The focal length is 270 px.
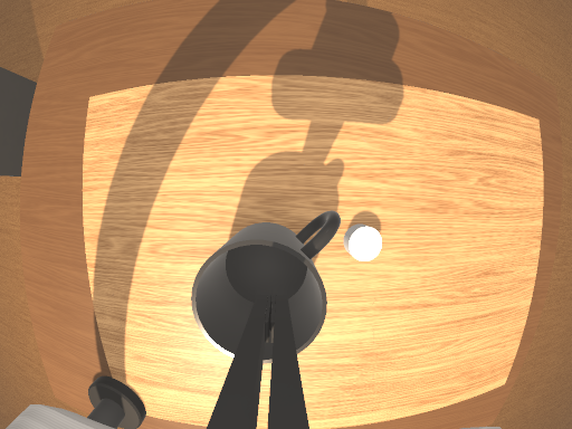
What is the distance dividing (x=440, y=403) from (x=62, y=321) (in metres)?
0.552

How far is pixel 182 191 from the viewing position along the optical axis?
25.5cm

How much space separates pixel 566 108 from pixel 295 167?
7.155ft

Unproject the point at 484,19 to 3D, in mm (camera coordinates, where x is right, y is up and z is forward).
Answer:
(1161, 1141, 986)

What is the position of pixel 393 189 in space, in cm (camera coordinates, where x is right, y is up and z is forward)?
(10.9, 2.5, 25.9)

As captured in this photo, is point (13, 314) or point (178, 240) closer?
point (178, 240)

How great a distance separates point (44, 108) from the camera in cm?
24.3

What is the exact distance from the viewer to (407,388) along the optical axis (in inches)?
10.92

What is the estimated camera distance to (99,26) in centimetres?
23.8

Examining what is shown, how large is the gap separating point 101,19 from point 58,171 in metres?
0.212

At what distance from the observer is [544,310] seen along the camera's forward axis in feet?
3.670

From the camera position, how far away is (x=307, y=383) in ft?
0.894

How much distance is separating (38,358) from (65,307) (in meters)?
1.775

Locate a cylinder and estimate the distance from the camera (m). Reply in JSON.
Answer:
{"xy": [362, 242], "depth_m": 0.240}

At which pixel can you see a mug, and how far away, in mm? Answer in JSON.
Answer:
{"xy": [264, 276], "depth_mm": 258}

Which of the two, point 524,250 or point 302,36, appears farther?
point 524,250

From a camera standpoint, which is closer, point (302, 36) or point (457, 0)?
point (302, 36)

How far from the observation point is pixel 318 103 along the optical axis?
0.252 metres

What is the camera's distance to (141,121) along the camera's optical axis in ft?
0.815
